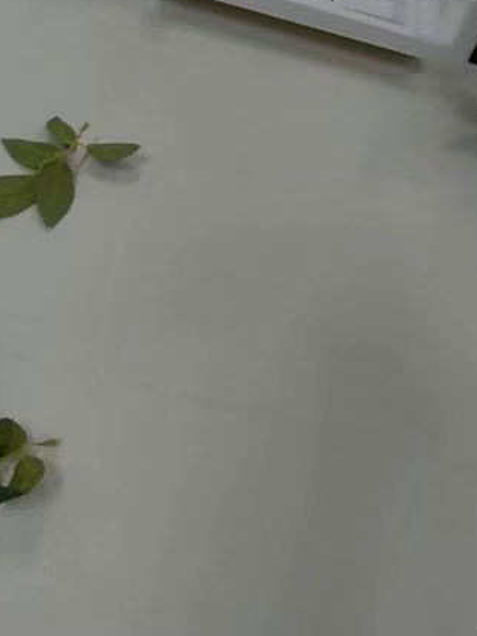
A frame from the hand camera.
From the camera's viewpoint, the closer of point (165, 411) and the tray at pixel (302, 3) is point (165, 411).
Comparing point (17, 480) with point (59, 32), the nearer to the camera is point (17, 480).
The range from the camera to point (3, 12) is 604 millimeters.
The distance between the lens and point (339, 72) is 664 millimeters.
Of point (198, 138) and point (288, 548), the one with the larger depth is point (198, 138).
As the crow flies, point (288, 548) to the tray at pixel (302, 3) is 554 millimeters.
